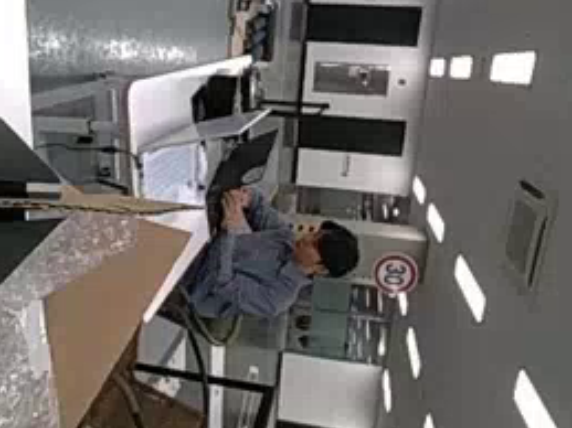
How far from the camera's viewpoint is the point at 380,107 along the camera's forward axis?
32.201 ft

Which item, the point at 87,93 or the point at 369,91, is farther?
the point at 369,91

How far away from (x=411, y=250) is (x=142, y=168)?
757.4 cm

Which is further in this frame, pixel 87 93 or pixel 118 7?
pixel 118 7

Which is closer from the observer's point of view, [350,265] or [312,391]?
[350,265]

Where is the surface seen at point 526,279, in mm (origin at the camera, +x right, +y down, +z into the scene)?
(1892, 512, 3918)

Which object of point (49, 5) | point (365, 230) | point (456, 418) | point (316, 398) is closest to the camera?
point (49, 5)

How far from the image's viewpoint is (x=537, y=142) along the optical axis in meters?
4.03

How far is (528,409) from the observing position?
3.69 meters

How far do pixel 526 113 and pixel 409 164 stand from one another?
19.047ft

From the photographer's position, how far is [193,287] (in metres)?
1.91

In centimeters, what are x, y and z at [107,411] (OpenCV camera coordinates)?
(-59.9, 66.1, 156.9)

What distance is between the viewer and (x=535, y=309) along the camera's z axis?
3771 millimetres

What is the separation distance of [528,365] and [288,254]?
2.74 m

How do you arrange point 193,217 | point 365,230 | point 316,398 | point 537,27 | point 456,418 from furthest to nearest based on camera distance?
point 316,398
point 365,230
point 456,418
point 537,27
point 193,217

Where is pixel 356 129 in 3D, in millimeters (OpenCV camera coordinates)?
(1456, -1788, 10085)

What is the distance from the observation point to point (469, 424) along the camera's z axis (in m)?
5.06

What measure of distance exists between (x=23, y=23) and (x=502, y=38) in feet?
18.20

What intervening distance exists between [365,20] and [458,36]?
262.5 centimetres

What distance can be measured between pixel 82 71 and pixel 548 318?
135.50 inches

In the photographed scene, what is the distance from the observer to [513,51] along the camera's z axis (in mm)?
4792

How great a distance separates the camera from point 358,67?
962.0 cm

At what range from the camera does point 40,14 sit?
181.4cm
